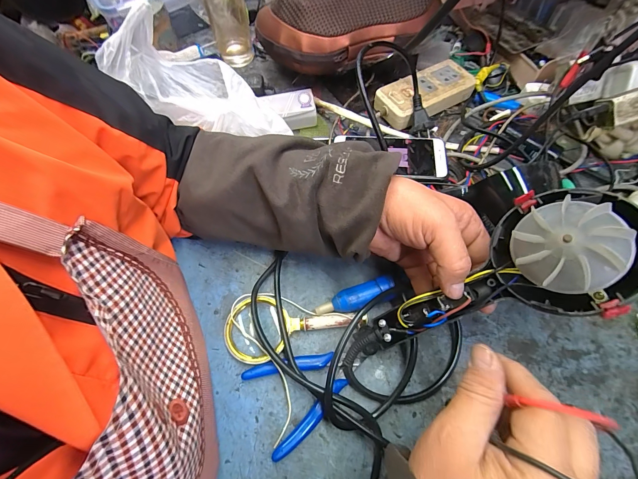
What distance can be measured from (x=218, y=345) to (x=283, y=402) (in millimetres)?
90

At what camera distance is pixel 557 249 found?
185mm

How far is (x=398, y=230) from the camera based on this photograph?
23.8cm

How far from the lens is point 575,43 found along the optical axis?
1.378 ft

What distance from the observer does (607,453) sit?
10.47 inches

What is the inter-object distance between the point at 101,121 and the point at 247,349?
239 millimetres

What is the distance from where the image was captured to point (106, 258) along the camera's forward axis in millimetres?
196

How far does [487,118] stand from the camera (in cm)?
45.6

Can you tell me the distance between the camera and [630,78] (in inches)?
13.88

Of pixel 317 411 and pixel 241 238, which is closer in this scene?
pixel 317 411

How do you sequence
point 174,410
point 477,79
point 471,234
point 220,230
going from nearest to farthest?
point 174,410 → point 471,234 → point 220,230 → point 477,79

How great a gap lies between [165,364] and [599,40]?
55.9 centimetres

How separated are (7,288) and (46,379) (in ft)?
0.144

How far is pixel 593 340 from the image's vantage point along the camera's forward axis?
0.311 meters

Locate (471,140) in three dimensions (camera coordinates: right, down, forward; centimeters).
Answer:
(22.5, -14.7, 43.1)

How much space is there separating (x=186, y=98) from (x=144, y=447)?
0.348 metres

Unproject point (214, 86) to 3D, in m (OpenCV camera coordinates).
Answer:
(-0.137, -0.201, 0.383)

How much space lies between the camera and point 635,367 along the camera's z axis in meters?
0.299

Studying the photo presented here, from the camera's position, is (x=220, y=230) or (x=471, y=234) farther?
(x=220, y=230)

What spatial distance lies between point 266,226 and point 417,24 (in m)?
0.395

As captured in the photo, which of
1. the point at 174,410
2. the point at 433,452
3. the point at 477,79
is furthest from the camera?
the point at 477,79

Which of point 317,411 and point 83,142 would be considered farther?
point 317,411

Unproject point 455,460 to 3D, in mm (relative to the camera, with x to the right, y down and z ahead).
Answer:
(76, 124, 163)
